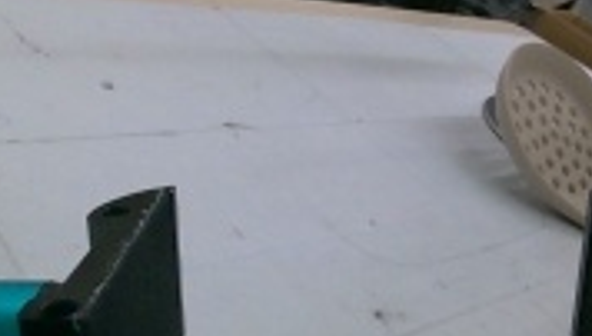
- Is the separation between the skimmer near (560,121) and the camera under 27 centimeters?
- No.
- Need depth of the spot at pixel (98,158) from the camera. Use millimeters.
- 268 millimeters.
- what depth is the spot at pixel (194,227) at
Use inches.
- 9.9 inches.
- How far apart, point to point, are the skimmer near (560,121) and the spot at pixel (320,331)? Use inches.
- 9.2 inches.
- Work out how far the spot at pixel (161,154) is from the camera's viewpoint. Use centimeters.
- 28.5 centimeters.
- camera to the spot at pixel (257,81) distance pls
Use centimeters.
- 37.9 centimeters.
